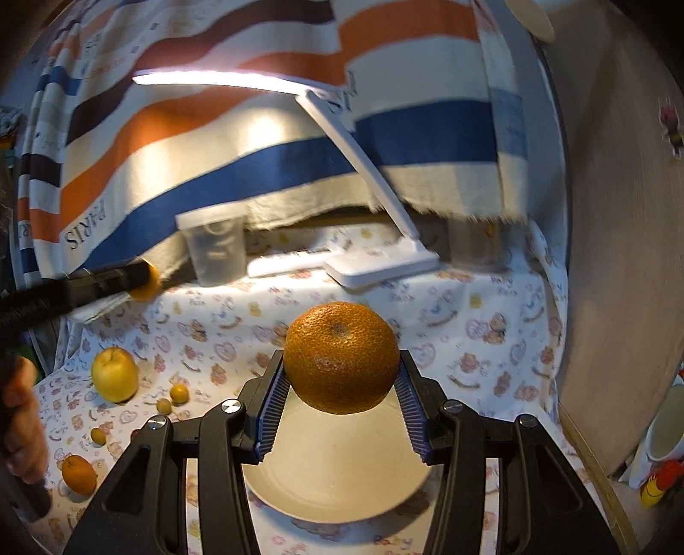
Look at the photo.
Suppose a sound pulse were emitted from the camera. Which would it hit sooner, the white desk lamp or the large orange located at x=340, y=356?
the large orange
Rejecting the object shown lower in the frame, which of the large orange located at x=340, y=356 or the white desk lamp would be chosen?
the white desk lamp
